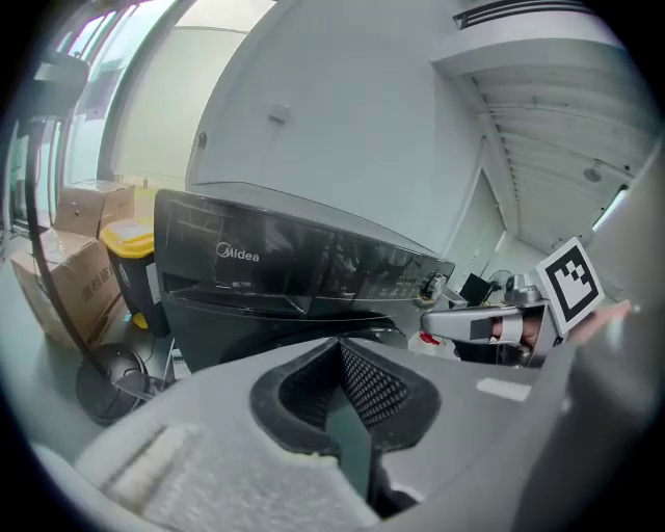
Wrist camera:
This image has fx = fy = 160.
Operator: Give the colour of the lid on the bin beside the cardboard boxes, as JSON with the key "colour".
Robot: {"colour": "yellow"}
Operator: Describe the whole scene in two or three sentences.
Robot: A wide fisheye view shows a gripper in front of a dark Midea appliance in a bright, white-walled room. On the left are cardboard boxes, a bin and a stand with a round base near tall windows. On the right, a hand is near another device bearing a square black-and-white marker, under a white ceiling.
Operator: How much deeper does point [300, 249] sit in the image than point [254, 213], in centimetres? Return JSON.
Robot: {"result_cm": 3.2}
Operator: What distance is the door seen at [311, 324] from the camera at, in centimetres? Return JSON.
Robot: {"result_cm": 23.6}
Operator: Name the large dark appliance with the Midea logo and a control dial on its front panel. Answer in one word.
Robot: Washer
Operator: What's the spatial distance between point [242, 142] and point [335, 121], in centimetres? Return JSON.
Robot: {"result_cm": 51.6}
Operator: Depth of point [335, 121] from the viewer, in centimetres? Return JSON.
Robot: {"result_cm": 70.8}
